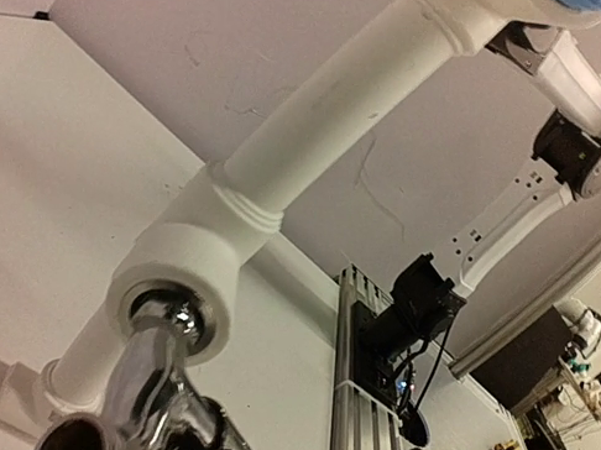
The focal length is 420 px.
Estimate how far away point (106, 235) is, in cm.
34.7
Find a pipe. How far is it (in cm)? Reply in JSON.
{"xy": [401, 47], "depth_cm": 11.0}
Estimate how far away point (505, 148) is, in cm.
64.4
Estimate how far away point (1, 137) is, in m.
0.306
